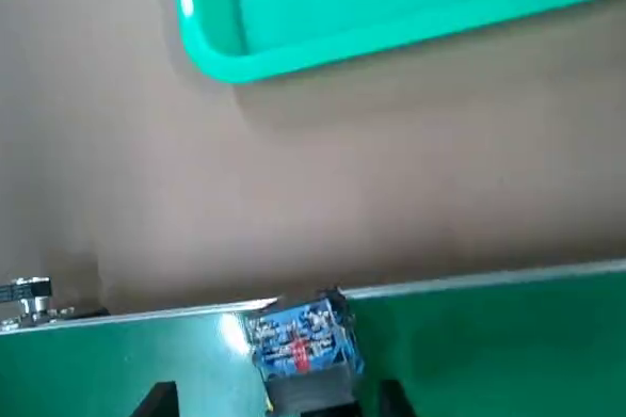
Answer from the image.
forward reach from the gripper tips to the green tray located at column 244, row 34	4.7 inches.
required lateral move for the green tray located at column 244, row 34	Left.
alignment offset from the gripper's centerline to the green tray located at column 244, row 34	1.1 inches to the left, 6.8 inches up.
